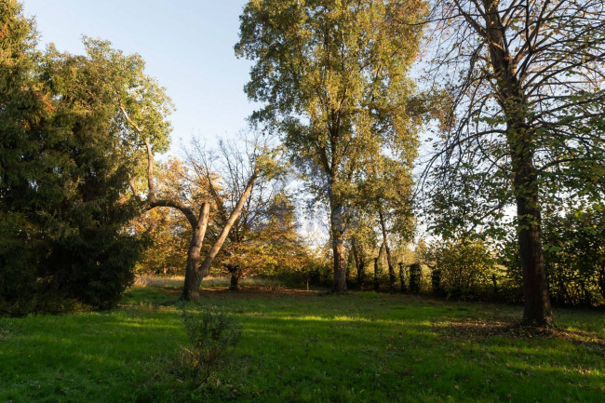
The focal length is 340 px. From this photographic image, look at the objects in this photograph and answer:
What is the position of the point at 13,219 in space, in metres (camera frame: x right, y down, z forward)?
(-9.05, 0.55, 10.53)

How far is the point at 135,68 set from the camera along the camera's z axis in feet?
64.2

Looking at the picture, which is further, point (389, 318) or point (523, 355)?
point (389, 318)

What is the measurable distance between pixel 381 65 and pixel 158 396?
18.7 meters

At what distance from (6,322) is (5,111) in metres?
6.48

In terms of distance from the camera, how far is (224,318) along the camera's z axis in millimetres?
4977

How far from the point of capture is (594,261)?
1338 centimetres

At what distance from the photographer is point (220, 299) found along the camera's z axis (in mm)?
16984

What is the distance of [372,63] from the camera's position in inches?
749

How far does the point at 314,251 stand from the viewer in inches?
907

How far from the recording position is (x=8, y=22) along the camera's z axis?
449 inches

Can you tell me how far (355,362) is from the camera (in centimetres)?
649

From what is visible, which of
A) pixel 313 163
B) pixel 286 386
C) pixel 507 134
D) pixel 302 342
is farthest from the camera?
pixel 313 163

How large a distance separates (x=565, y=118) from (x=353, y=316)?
8.41 metres

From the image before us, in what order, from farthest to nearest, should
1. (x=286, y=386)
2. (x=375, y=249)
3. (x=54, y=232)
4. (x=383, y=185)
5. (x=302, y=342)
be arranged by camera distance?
(x=375, y=249), (x=383, y=185), (x=54, y=232), (x=302, y=342), (x=286, y=386)

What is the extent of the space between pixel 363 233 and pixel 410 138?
581 cm

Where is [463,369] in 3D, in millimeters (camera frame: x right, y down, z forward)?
(2859, 2983, 5957)

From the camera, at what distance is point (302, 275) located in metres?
26.5

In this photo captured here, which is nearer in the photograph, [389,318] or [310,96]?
[389,318]

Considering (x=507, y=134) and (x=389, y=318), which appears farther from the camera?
(x=389, y=318)

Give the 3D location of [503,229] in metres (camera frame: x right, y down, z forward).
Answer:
(4.28, 0.60, 7.17)

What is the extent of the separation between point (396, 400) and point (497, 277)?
1389 cm

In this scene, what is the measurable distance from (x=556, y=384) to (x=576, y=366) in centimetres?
139
